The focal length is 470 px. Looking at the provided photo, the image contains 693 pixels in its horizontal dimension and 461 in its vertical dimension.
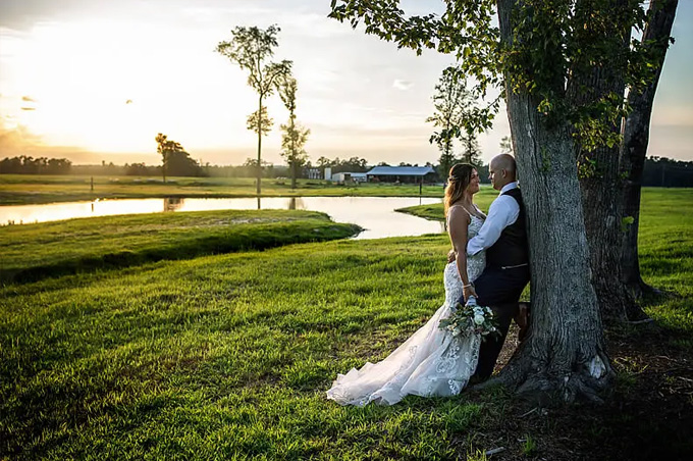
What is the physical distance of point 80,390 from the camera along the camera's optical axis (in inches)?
221

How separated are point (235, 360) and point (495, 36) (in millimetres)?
5006

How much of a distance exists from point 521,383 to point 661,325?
3253mm

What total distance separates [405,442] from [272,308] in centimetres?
512

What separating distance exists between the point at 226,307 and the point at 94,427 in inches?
177

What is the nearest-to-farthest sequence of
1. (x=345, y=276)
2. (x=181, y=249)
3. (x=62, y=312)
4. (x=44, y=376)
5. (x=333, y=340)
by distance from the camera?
1. (x=44, y=376)
2. (x=333, y=340)
3. (x=62, y=312)
4. (x=345, y=276)
5. (x=181, y=249)

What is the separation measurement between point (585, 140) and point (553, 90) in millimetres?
1101

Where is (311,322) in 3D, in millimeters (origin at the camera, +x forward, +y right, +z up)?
(7941, -591, -1550)

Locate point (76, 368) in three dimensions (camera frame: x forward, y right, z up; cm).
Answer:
(622, -355, -182)

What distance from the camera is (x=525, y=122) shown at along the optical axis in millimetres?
4906

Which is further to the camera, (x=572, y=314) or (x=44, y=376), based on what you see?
(x=44, y=376)

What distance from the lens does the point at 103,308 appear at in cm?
930

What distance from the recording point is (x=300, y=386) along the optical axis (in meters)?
5.60

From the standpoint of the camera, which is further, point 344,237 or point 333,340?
point 344,237

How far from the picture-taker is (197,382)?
18.8 feet

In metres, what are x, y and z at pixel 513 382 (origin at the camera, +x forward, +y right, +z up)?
(4.97, 1.75, -1.60)

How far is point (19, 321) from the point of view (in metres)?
8.44

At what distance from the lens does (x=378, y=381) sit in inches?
208

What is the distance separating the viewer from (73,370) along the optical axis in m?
6.13

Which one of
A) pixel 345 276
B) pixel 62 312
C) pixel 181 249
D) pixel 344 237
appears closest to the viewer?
pixel 62 312

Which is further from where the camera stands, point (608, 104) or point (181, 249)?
point (181, 249)

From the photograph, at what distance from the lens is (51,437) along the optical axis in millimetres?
4559

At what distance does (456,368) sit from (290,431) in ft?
6.16
